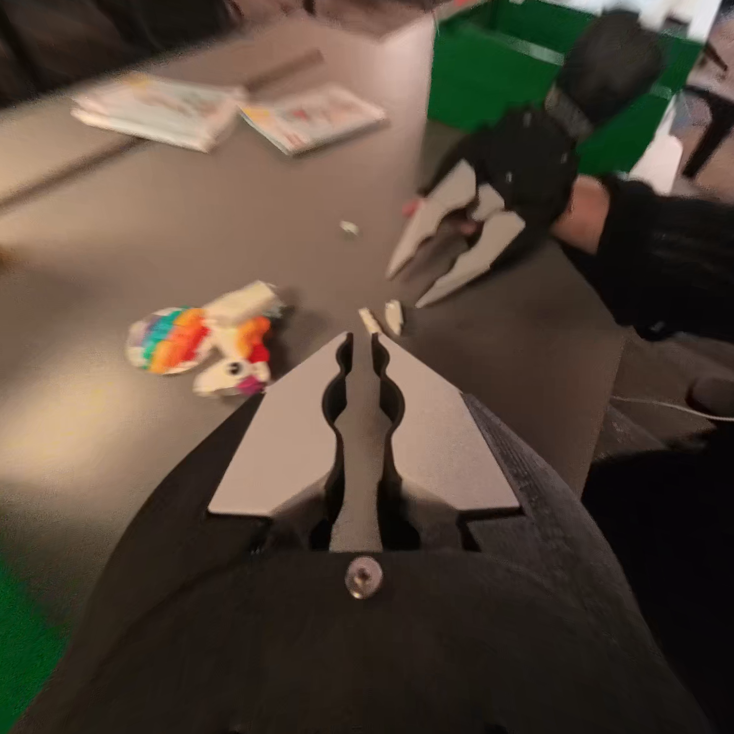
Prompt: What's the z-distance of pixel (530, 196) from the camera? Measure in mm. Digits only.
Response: 232

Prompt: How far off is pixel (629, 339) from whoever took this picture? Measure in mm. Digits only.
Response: 1281

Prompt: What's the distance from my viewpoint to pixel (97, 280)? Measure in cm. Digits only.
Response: 27.7

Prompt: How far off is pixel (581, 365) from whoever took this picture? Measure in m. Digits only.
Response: 0.269

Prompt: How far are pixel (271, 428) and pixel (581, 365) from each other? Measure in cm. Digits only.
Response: 28.4

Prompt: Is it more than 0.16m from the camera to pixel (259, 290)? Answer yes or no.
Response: Yes.

